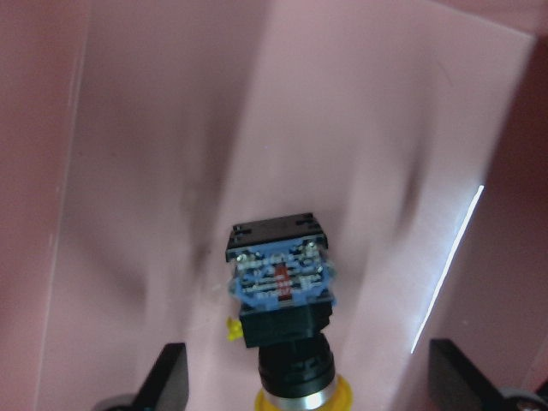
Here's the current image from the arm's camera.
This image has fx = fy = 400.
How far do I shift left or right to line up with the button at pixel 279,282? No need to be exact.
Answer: Looks like 1 centimeter left.
